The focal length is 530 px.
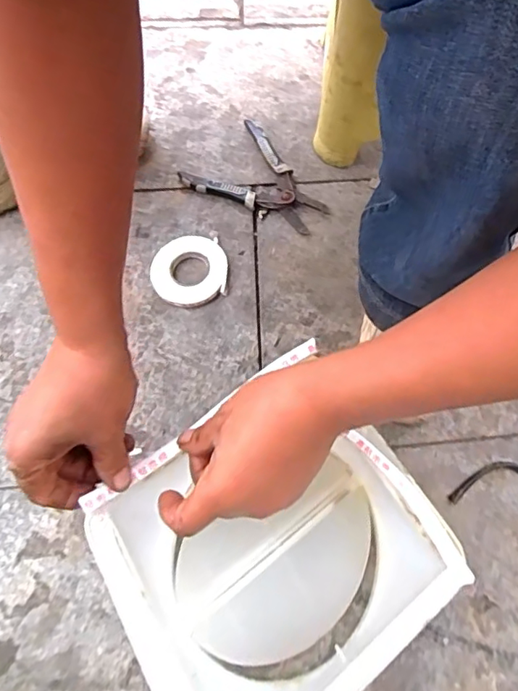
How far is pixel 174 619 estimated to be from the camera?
1.509 feet

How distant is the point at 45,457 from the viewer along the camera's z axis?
0.360 m

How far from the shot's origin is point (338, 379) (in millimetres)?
313

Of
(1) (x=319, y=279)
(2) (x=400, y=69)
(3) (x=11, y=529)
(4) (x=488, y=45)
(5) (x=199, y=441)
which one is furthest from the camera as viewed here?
(1) (x=319, y=279)

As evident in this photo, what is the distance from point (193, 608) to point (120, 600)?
77 millimetres

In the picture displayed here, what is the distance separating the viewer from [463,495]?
493 mm

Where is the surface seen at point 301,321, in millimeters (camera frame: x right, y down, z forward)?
(46, -30, 558)

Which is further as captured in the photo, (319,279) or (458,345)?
(319,279)

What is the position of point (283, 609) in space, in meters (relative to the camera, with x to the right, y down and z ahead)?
(0.024, 0.184, 0.464)

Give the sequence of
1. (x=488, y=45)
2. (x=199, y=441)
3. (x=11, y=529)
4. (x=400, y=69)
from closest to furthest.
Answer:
1. (x=488, y=45)
2. (x=400, y=69)
3. (x=199, y=441)
4. (x=11, y=529)

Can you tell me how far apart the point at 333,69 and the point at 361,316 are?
0.882 ft

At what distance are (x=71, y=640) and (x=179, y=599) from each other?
0.300 ft

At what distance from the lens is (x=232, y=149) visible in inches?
25.14

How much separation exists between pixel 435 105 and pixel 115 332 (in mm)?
231

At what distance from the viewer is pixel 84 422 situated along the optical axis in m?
0.351

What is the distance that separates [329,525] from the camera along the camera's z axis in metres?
0.464

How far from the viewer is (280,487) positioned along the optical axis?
0.349m

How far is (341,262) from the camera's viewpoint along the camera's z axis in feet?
1.894

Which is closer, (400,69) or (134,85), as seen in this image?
(400,69)

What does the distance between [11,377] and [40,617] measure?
0.645 feet

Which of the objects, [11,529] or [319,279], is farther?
[319,279]

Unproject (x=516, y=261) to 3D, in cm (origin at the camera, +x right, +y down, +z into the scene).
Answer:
(12.9, -4.2, 25.2)

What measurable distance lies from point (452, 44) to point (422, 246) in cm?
17.8
